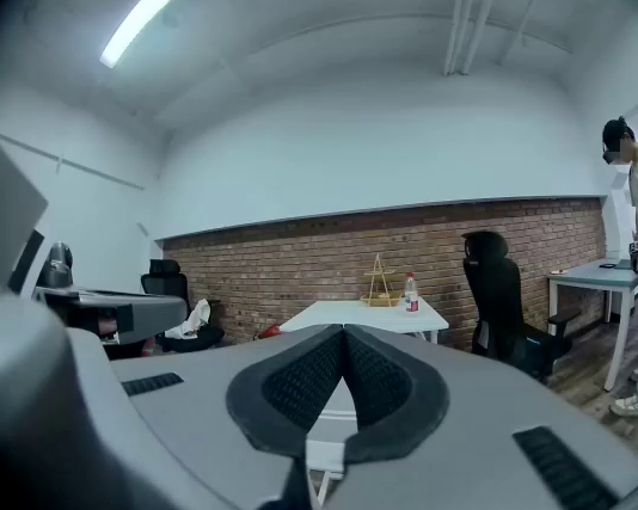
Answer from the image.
[request] What's the depth of the desk at pixel [361, 318] in this frame (meters)? A rough figure will do. Reply in plain English.
[reply] Around 0.9m.
[request] I want to know how far the point at [314, 247] is from the camera. In meters, please. A rough figure will do. Reply in plain English.
[reply] About 1.5m.
[request] Could you estimate how far the point at [427, 137] is from the camera (meters)? A rough figure will do. Reply in plain English.
[reply] Somewhere near 1.1m.
[request] Checking: how far is the point at [255, 159] from my camera right now (meters)? A rough figure will do. Reply in plain English.
[reply] Its depth is about 1.5m.
[request] Camera-to-point at [287, 91] range (meters)? A rough figure will do. Reply in plain English.
[reply] Maybe 1.5m.
